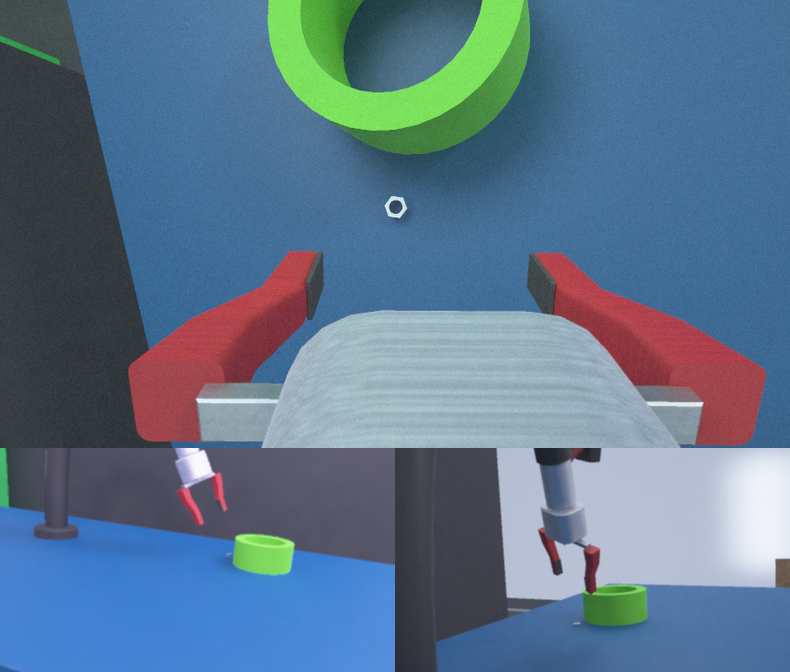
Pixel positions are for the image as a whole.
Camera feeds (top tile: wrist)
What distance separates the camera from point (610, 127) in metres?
0.229

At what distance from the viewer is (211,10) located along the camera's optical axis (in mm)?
292

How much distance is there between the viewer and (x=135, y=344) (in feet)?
2.447

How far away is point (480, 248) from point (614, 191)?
0.062 metres

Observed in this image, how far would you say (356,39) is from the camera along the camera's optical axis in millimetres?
266

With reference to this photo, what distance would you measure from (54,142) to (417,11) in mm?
674

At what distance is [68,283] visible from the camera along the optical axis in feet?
2.219

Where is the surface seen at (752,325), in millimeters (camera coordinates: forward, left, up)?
(209, -141, -40)

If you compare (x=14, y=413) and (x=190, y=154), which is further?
(x=14, y=413)

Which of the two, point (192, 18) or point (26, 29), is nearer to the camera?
point (192, 18)

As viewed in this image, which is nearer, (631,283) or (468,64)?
(468,64)

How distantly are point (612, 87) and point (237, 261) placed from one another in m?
0.198

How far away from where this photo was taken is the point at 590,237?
0.229 meters

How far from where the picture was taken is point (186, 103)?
292mm

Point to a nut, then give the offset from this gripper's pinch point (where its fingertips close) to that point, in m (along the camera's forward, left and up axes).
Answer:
(390, 205), offset (0.082, 0.012, 0.023)

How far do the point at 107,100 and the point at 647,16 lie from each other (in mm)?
286

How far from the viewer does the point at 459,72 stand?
7.89 inches

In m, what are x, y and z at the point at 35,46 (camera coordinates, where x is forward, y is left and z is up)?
(1.533, 1.034, 0.508)
